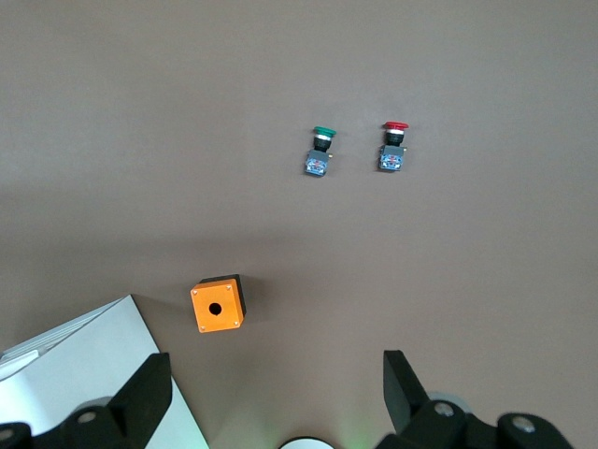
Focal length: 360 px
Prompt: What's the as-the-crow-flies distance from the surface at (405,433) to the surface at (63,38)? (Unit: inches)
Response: Just about 30.7 in.

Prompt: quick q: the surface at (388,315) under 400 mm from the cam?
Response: no

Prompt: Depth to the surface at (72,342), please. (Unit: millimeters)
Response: The camera is 491 mm from the surface at (72,342).

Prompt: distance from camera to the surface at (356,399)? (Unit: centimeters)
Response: It's roughly 69.2 cm from the lens.

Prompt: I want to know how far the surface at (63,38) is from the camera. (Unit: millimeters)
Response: 617 mm, roughly.

